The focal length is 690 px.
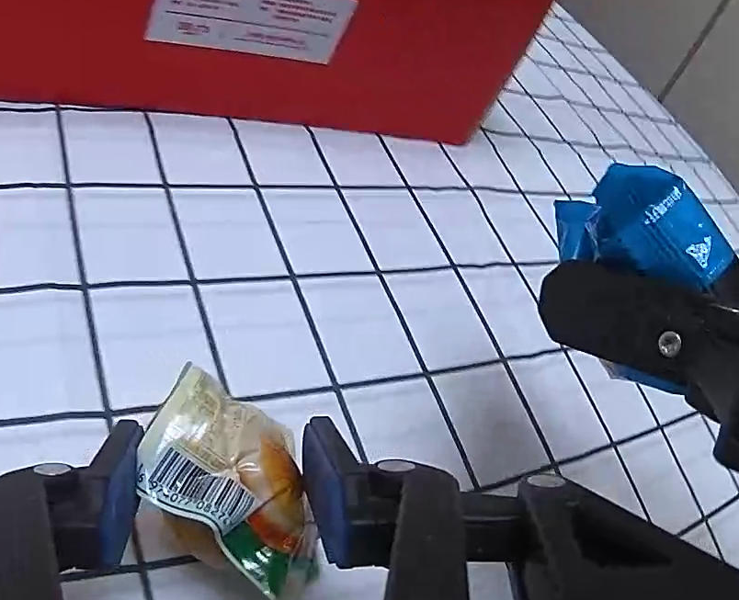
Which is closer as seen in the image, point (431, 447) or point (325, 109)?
point (431, 447)

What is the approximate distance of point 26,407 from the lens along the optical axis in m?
0.170

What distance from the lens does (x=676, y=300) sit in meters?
0.121

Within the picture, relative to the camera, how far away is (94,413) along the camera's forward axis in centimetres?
17.9

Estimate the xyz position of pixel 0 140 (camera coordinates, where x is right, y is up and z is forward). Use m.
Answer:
(-0.136, 0.060, 0.225)

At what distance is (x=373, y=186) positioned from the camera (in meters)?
0.296

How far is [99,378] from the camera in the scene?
187 mm

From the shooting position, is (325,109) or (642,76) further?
(642,76)

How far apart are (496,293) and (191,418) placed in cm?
18.4

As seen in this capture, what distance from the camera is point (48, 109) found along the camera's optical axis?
244 mm

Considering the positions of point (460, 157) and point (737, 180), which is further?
point (737, 180)

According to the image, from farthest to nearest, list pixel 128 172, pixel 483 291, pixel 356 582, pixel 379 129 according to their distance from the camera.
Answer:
pixel 379 129 > pixel 483 291 > pixel 128 172 > pixel 356 582

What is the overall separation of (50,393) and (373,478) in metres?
0.112

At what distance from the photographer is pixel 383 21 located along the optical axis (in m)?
0.265

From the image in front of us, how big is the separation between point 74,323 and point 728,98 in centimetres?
205.1

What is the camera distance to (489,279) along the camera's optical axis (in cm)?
29.0

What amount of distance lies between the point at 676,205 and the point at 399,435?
12.3 centimetres

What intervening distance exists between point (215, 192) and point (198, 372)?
13.5 cm

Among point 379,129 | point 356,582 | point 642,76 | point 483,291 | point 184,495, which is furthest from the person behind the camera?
point 642,76

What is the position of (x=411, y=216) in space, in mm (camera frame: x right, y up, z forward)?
(18, 35, 294)

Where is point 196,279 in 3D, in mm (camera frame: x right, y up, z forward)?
(-58, 7, 225)

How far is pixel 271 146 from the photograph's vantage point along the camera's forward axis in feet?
0.935
